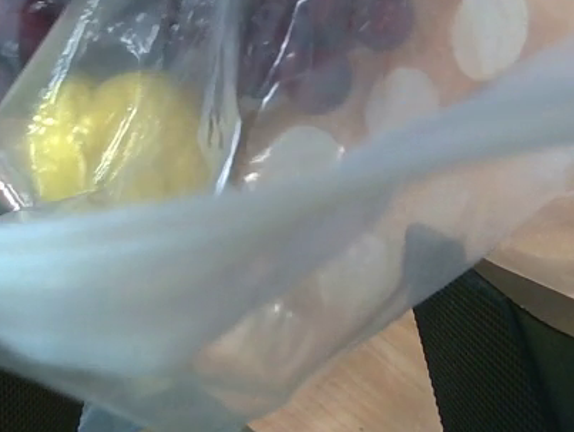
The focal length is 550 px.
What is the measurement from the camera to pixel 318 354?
19.3 centimetres

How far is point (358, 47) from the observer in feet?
0.636

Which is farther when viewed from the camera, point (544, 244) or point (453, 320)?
point (544, 244)

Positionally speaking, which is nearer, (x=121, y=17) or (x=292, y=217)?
(x=121, y=17)

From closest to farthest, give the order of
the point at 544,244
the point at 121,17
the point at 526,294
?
1. the point at 526,294
2. the point at 121,17
3. the point at 544,244

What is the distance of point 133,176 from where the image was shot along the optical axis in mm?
170

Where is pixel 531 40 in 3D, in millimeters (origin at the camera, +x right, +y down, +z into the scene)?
(85, -61, 190)

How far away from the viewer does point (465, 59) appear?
193mm

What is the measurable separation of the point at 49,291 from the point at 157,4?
102 mm

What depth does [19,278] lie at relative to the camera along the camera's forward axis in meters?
0.103

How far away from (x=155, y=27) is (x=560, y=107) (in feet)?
0.451

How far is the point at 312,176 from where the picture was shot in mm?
191

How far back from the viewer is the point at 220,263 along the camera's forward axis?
0.582 ft

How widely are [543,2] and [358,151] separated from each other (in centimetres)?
8.3

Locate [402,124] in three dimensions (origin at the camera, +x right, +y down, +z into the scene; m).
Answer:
(0.040, -0.032, 0.194)

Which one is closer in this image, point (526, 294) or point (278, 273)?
point (526, 294)

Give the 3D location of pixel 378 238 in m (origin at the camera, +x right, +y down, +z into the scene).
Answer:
(0.031, 0.007, 0.189)

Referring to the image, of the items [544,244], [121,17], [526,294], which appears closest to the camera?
[526,294]

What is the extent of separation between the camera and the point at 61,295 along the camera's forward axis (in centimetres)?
11.4

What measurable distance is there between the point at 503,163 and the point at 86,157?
5.38 inches

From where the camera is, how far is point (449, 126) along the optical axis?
192 millimetres

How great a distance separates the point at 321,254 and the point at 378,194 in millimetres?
28

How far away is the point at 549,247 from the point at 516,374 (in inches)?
4.23
